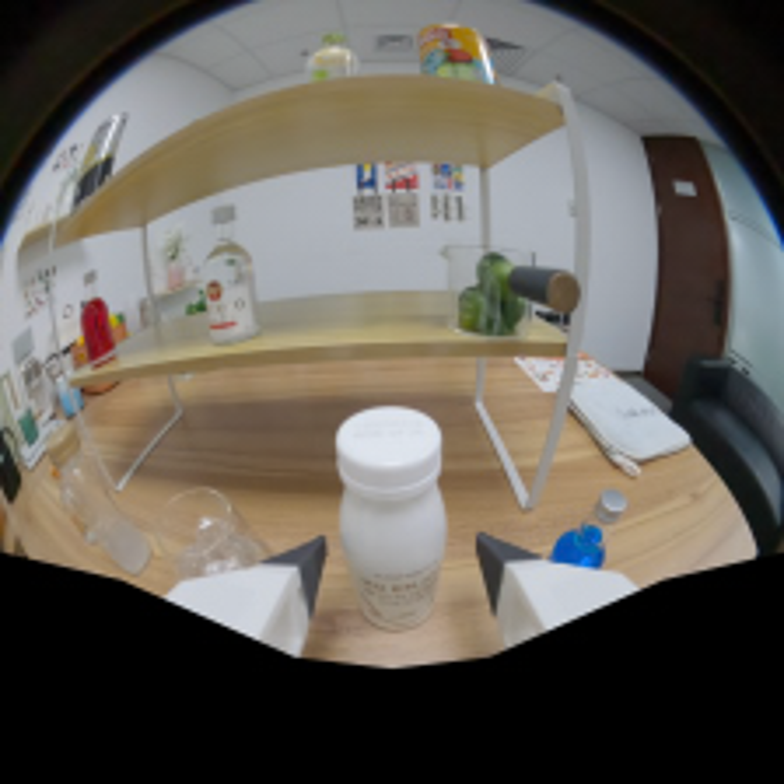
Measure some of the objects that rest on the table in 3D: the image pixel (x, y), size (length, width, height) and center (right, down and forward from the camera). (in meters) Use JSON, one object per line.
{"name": "white plastic bottle", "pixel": [393, 523], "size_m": [0.040, 0.038, 0.152], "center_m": [0.004, 0.086, 0.134]}

